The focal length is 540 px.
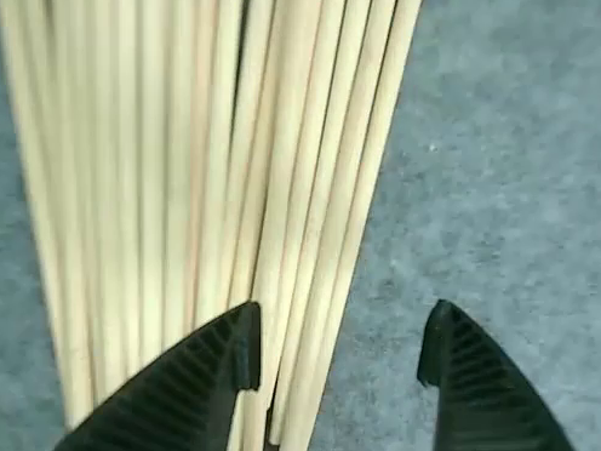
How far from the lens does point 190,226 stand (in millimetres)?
137

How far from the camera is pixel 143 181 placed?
132 mm

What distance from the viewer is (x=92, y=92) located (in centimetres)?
12.6

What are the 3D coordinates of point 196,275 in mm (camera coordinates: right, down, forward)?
(-27, 13, 140)

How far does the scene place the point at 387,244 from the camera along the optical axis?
147mm

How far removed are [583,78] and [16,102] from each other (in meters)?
0.140

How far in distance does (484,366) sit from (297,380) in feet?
0.212

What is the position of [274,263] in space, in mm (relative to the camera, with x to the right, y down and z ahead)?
(-7, 10, 139)

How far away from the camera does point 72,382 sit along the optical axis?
0.145m

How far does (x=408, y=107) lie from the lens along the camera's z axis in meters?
0.140

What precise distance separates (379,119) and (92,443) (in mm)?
94

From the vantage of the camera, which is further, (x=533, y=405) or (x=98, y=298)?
(x=98, y=298)

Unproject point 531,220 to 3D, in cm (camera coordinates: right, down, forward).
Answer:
(6.2, -0.1, 14.7)

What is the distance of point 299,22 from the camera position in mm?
124

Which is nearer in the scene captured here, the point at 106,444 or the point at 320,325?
the point at 106,444

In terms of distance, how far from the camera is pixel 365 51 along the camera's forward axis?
0.428 feet

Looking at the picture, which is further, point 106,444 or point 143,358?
point 143,358

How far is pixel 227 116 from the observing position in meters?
0.130

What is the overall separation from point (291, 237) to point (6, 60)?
0.079m

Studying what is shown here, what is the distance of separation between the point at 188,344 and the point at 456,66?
0.094m
